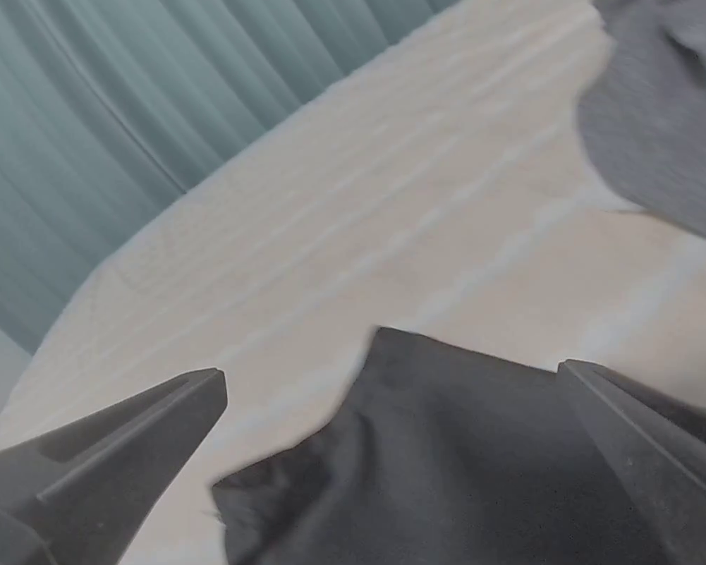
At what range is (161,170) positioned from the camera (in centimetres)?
132.8

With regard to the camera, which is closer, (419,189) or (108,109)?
(419,189)

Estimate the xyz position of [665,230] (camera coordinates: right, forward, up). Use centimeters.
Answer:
(15.0, 14.0, 1.7)

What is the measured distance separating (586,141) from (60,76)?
168.7 cm

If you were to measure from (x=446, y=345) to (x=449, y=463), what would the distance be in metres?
0.061

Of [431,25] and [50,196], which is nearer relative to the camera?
[431,25]

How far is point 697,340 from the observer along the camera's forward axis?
0.109 m

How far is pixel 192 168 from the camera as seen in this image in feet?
4.411

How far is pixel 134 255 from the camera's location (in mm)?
904

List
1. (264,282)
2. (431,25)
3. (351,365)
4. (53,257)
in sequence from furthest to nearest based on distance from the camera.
(53,257) → (431,25) → (264,282) → (351,365)

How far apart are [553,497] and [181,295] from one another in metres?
0.468

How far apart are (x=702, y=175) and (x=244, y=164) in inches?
34.09

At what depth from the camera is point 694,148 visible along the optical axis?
10.8cm

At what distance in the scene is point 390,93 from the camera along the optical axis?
21.09 inches

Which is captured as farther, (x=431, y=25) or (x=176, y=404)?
(x=431, y=25)

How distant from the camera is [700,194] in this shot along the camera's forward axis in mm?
112

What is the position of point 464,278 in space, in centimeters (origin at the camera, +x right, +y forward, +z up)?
(6.4, 20.7, 0.1)

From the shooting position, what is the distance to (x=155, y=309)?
1.643 feet

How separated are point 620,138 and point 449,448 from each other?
164 millimetres

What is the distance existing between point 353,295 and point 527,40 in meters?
0.388

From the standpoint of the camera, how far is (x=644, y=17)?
12.7cm

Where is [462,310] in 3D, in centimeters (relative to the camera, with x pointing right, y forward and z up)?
(5.8, 19.5, -1.6)

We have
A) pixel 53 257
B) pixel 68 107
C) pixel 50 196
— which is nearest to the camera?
pixel 68 107
